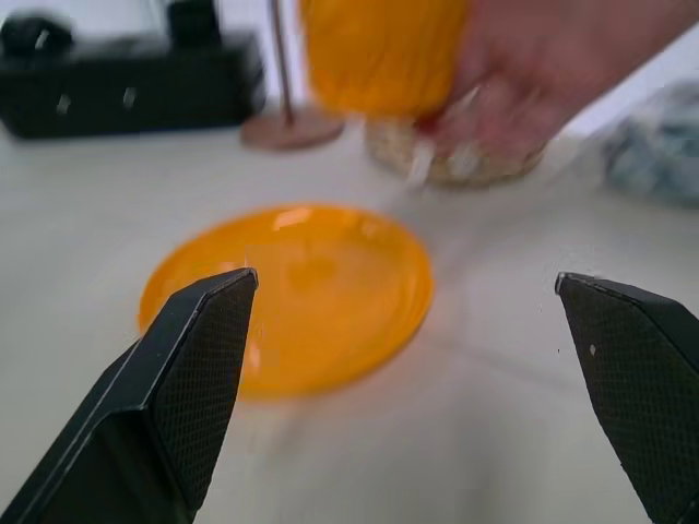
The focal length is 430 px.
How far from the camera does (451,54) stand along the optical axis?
0.534 ft

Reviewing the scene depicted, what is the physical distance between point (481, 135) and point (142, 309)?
0.794 feet

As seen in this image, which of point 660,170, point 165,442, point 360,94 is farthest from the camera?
point 660,170

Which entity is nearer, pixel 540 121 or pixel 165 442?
pixel 165 442

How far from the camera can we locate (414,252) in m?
0.32

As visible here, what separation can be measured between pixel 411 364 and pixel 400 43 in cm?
17.8

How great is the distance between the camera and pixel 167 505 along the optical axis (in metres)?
0.06

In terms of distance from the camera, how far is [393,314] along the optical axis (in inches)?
11.05

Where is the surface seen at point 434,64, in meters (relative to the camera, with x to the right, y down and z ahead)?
(0.034, -0.074, 0.161)

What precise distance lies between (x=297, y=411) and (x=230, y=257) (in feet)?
0.53

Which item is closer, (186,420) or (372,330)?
(186,420)

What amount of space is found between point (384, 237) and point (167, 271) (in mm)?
171

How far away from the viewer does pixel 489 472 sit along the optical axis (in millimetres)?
198

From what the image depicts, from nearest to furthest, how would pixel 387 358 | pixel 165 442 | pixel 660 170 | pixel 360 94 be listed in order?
pixel 165 442
pixel 360 94
pixel 387 358
pixel 660 170

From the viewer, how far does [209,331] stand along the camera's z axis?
7.3cm

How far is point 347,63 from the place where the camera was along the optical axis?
0.16 meters

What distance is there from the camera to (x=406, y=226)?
38.6 centimetres

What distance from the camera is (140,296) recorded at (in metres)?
0.33

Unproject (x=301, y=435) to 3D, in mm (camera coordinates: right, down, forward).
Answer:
(-22, 91, 224)

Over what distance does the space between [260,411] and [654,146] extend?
1.220 feet

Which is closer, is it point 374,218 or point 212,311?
point 212,311

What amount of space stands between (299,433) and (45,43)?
0.64 meters

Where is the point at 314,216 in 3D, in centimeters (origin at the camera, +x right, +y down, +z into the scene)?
(-2.6, -3.9, 37.1)
